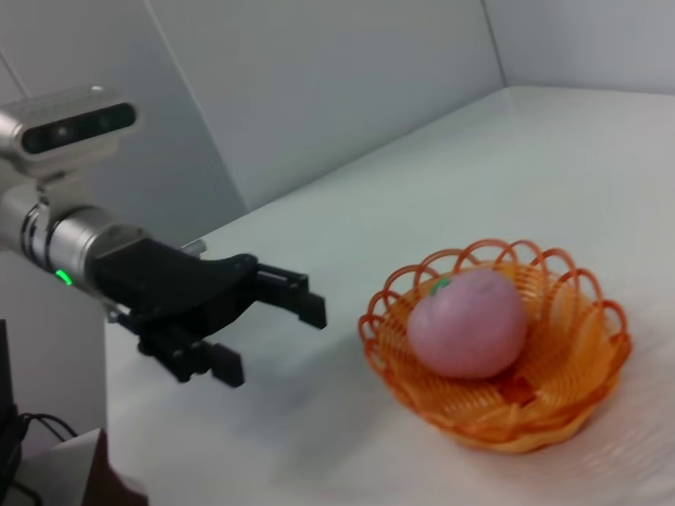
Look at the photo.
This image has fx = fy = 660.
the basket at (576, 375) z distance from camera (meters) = 0.328
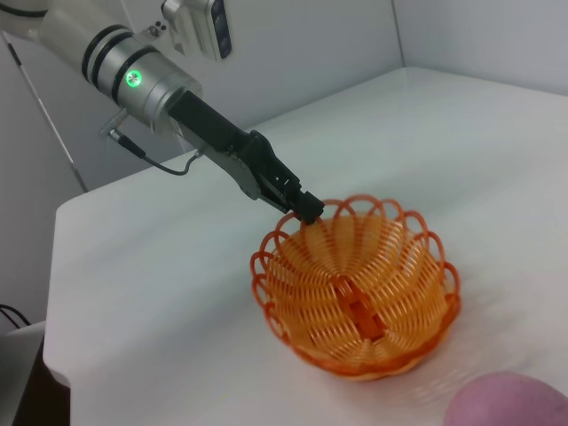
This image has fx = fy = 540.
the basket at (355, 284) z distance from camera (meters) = 0.393
